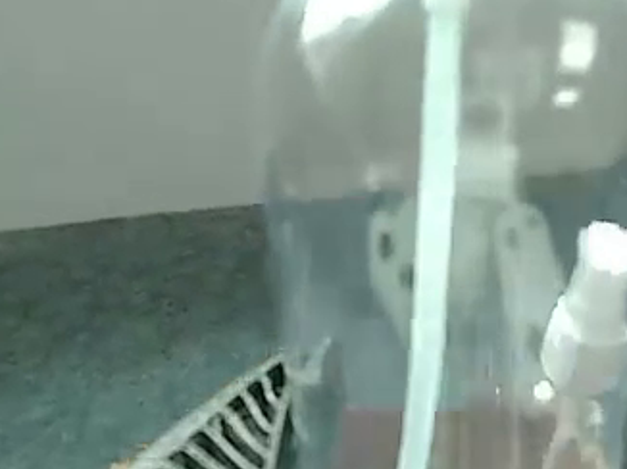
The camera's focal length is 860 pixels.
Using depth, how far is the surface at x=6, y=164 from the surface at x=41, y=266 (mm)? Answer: Approximately 52mm.
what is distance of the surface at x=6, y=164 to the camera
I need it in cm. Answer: Approximately 44.2cm.
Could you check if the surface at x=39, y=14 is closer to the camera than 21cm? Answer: Nope.
